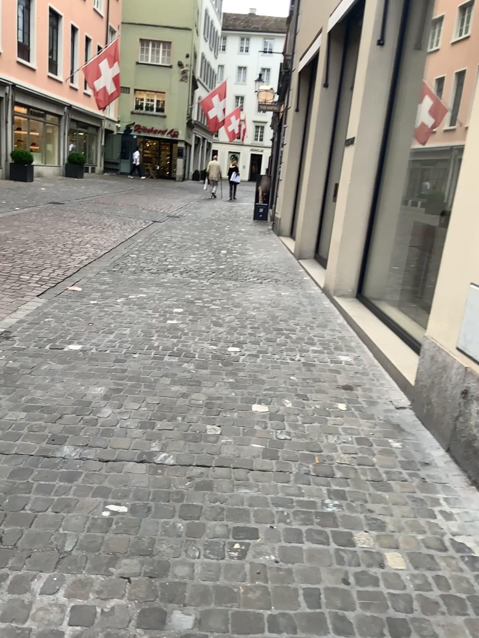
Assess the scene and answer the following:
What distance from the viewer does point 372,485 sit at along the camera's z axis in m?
2.44

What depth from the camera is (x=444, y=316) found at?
9.58 feet

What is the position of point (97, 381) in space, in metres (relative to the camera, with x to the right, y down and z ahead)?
(-0.89, 0.44, 3.34)

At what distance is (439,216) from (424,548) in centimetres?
181

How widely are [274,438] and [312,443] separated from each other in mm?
199

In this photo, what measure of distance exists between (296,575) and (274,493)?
0.49 m

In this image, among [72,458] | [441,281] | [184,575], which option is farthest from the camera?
[441,281]

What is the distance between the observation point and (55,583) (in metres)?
1.73

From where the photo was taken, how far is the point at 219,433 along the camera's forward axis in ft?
9.29

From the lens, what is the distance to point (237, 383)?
3508 millimetres

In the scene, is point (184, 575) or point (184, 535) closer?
point (184, 575)

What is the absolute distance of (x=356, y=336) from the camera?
4.67 m

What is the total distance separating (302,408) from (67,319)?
7.77ft

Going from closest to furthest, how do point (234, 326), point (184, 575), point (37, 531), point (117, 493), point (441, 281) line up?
point (184, 575)
point (37, 531)
point (117, 493)
point (441, 281)
point (234, 326)

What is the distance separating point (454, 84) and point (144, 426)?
2.56 m

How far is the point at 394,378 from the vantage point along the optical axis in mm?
3533

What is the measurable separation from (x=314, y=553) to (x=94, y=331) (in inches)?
112

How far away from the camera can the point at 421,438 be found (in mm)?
2936

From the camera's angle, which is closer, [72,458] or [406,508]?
[406,508]

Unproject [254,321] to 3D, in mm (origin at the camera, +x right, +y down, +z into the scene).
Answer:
(147, 88, 4906)

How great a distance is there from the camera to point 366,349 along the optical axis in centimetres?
437

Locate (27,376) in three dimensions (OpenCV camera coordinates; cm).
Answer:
(-134, 41, 336)
